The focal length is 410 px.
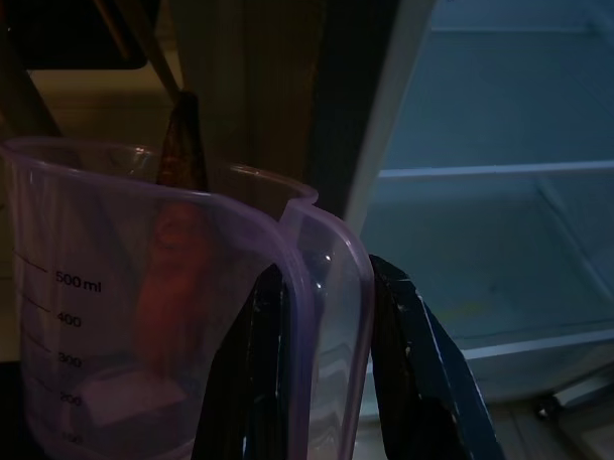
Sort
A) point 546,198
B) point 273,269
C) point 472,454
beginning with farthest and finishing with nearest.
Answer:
point 546,198 > point 273,269 > point 472,454

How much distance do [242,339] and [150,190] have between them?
0.06 meters

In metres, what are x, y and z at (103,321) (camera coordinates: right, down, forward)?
(-0.062, 0.028, 0.124)

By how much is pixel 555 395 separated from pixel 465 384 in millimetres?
807

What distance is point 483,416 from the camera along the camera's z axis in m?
0.06

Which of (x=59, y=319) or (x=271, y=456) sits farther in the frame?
(x=59, y=319)

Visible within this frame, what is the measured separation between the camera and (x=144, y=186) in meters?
0.11

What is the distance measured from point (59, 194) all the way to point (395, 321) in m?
0.10

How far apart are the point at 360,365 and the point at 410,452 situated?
0.087 feet

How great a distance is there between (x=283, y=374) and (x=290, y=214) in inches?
1.73

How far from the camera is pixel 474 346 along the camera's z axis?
508mm

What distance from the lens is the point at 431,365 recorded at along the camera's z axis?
70 mm

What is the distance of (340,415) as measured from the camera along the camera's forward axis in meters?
0.10

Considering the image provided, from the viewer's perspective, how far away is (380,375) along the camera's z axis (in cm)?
8.2

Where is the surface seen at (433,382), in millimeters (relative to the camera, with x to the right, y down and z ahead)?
(21, 25, 67)

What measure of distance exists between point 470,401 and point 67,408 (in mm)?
128

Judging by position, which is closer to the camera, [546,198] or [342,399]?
[342,399]

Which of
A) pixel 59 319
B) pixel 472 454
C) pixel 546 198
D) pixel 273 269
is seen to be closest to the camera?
pixel 472 454

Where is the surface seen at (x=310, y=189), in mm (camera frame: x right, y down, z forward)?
(1, -15, 158)

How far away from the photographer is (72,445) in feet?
0.44

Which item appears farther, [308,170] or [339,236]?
[308,170]

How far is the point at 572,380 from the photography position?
67.0 centimetres

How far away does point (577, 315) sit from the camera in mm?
559
